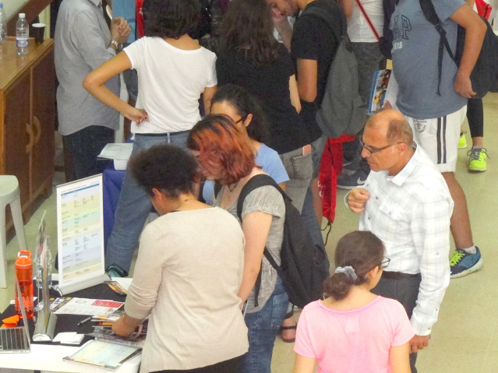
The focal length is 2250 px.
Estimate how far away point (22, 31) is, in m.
12.902
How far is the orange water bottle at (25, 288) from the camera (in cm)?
744.4
